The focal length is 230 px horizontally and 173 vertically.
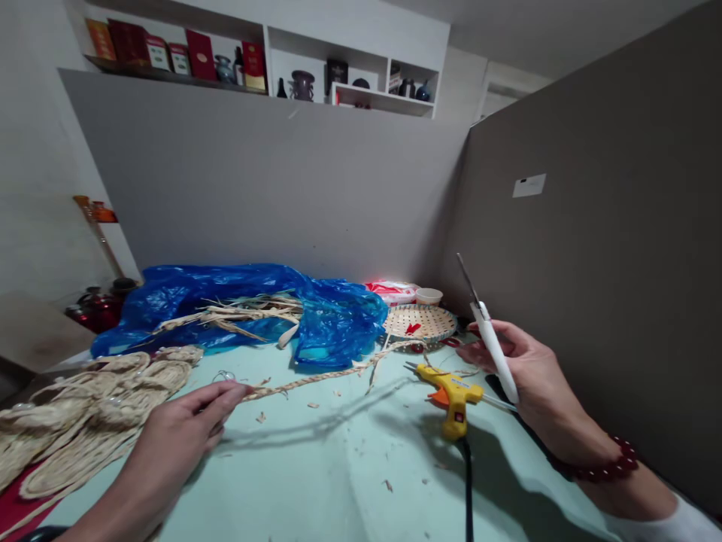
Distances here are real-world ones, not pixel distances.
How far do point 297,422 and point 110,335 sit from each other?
39.7 centimetres

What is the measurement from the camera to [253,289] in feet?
1.922

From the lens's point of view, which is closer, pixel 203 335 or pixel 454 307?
pixel 203 335

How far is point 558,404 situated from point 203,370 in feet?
1.561

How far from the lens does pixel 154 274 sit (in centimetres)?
50.9

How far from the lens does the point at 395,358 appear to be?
1.414 feet

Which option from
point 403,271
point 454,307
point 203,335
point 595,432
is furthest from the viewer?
point 403,271

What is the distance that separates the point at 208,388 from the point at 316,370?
0.570 feet

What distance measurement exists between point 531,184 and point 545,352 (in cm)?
35.8

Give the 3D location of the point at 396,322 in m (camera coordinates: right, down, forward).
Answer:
(0.086, 0.164, 0.556)

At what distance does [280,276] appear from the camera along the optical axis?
535 millimetres

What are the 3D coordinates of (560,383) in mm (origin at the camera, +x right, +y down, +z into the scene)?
(181, 135, 201)

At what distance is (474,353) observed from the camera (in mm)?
240

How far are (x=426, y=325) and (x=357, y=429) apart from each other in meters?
0.306

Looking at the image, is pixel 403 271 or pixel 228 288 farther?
pixel 403 271

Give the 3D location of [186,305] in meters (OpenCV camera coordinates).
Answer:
(-0.363, 0.095, 0.512)

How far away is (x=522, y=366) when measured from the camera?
20.9 centimetres

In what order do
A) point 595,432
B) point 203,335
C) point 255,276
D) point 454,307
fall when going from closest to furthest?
point 595,432 → point 203,335 → point 255,276 → point 454,307

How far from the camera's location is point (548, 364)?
21.5 cm

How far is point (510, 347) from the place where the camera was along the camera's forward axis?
0.836 ft

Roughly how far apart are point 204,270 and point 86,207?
1.601 meters

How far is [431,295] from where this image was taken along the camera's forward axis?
58.0 centimetres

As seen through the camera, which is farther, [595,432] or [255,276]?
[255,276]
